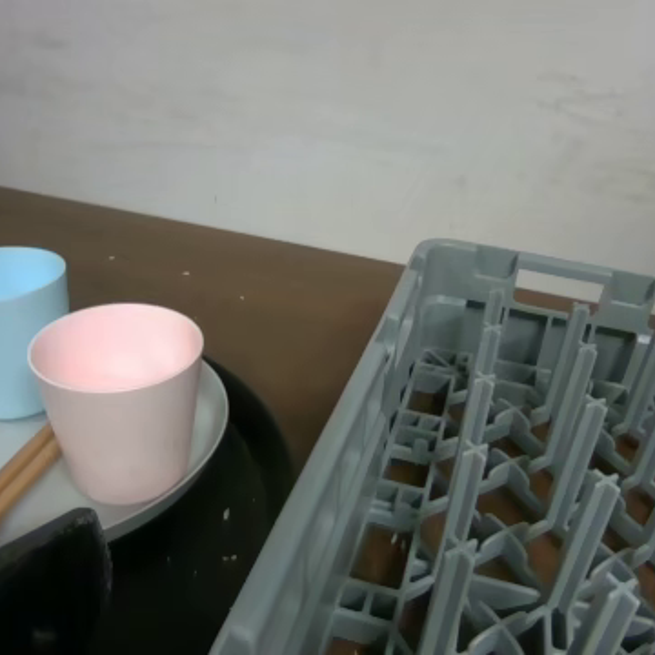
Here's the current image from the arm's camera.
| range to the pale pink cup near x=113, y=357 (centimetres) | 31.4 |
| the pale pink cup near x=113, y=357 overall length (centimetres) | 10.1 |
